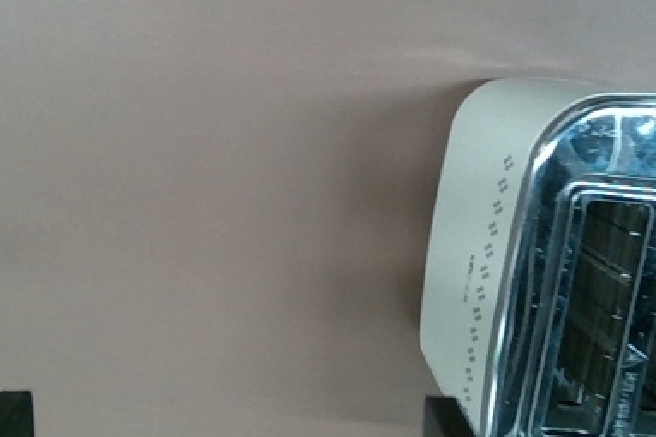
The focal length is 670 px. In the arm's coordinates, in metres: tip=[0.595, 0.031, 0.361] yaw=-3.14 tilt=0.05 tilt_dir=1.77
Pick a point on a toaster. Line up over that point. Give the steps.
Toaster: pixel (610, 230)
Where the gripper would land: (255, 167)
Error right in the picture ≈ 0.198 m
Error up in the picture ≈ -0.010 m
Picture right, in the arm's axes = (cos(yaw), sin(yaw)) = (cos(-3.14), sin(-3.14)) = (-1.000, -0.002)
Picture up, in the arm's axes = (-sin(yaw), cos(yaw)) = (0.002, -1.000)
Move = error right × picture right + error up × picture up = 0.198 × (-1.000, -0.002) + (-0.010) × (0.002, -1.000) = (-0.198, 0.010) m
Goal = tip + move = (0.595, 0.031) + (-0.198, 0.010) = (0.397, 0.041) m
Distance to move = √((-0.198)² + 0.010²) = 0.198 m
Lined up to begin with (within 0.02 m)? 0.198 ≥ 0.02, so no
